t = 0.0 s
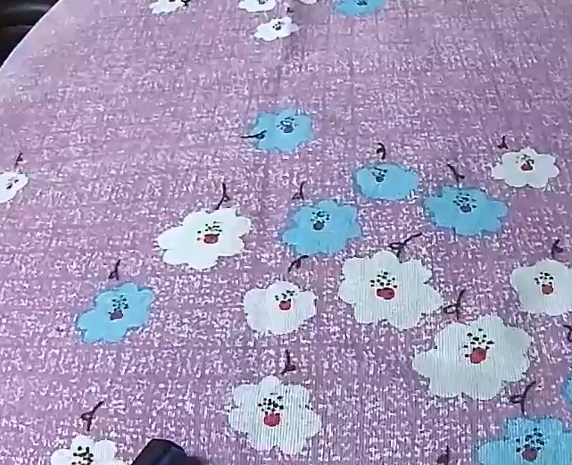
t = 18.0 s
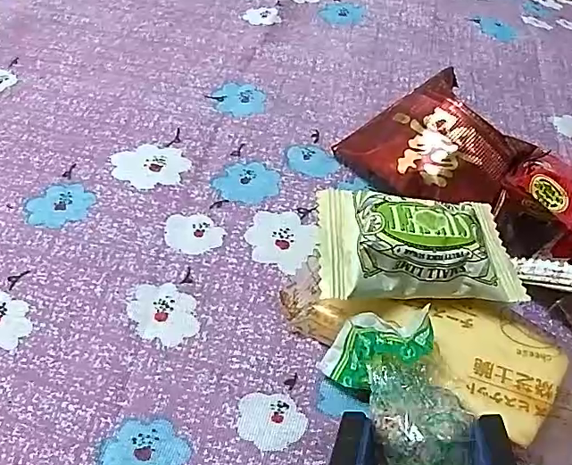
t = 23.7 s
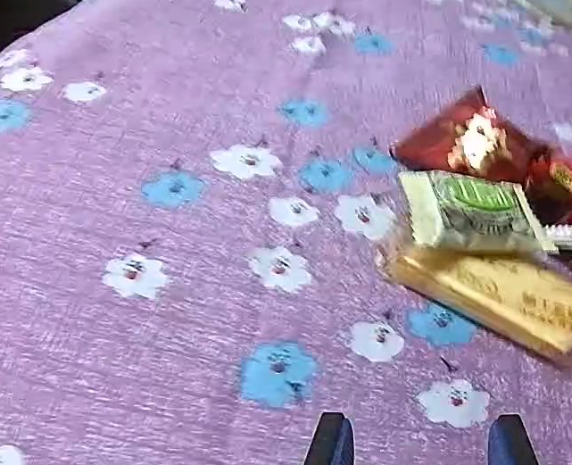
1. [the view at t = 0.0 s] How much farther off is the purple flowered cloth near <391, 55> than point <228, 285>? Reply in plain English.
Along the optical axis, the purple flowered cloth near <391, 55> is offset behind point <228, 285> by 6.0 cm.
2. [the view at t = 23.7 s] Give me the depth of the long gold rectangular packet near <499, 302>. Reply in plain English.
The long gold rectangular packet near <499, 302> appears at a camera distance of 17.1 cm.
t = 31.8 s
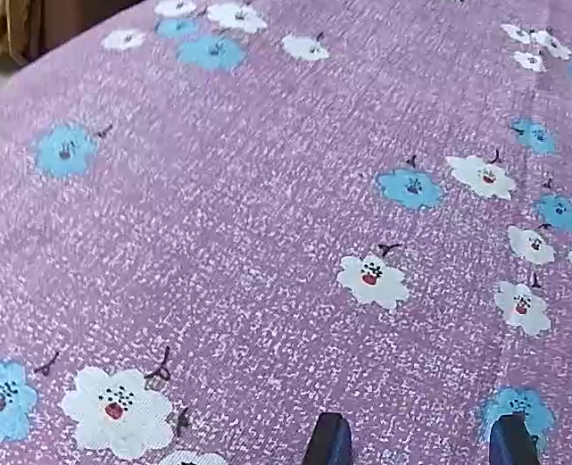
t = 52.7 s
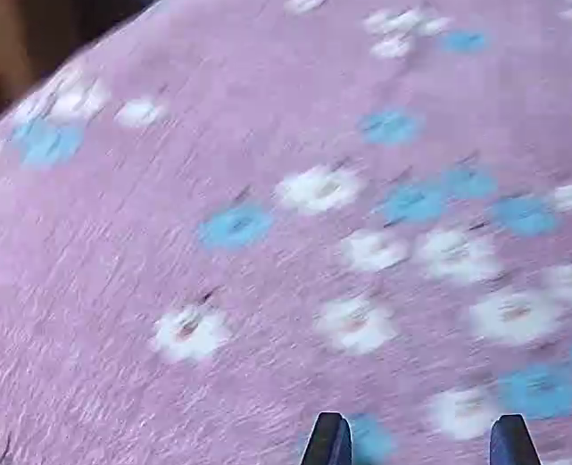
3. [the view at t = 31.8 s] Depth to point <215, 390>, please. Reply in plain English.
The distance between the lens and point <215, 390> is 12.9 cm.
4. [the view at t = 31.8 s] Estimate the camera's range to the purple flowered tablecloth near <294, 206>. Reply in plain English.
The camera sees the purple flowered tablecloth near <294, 206> at a depth of 17.3 cm.
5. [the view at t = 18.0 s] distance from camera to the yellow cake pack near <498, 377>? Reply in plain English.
From where the picture was taken, the yellow cake pack near <498, 377> is about 12.7 cm away.
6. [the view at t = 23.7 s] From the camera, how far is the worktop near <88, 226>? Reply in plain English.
Seen from the camera, the worktop near <88, 226> lies at a depth of 19.1 cm.
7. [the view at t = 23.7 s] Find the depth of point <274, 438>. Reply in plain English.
The estimated depth of point <274, 438> from the camera is 14.2 cm.
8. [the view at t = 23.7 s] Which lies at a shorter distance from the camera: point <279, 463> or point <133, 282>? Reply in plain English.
Comparing point <279, 463> with point <133, 282>, the nearer to the camera is point <279, 463>.
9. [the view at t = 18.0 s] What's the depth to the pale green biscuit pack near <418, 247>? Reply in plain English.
The distance between the lens and the pale green biscuit pack near <418, 247> is 13.0 cm.
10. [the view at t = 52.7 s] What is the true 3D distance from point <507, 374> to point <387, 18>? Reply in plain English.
As the crow flies, point <507, 374> to point <387, 18> is 22.7 cm.
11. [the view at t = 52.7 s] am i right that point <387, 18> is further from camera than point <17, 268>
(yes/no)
yes
